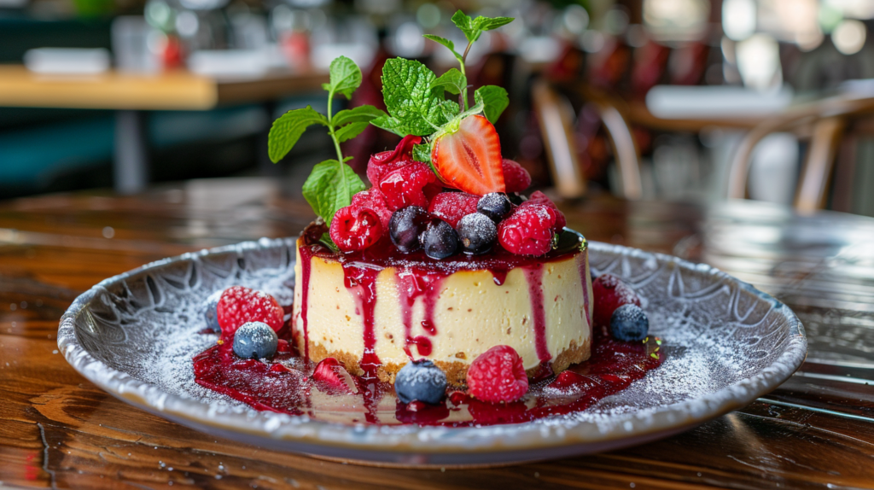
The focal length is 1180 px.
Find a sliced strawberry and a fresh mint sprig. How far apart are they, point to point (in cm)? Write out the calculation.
Sliced strawberry: at (470, 157), depth ≈ 40.6 cm
Fresh mint sprig: at (340, 129), depth ≈ 42.4 cm
Offset in the image plane ≈ 4.7 cm
Depth offset = 42.4 − 40.6 = 1.8 cm
Distance = √(offset in the image plane² + depth offset²) = √(4.7² + 1.8²) = 5.0 cm
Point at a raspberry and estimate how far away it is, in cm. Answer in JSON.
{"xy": [247, 309], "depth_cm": 43.3}
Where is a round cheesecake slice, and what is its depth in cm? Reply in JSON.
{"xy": [441, 308], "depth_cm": 41.5}
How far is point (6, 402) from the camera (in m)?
0.38
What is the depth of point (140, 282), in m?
0.46
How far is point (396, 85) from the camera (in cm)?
40.7
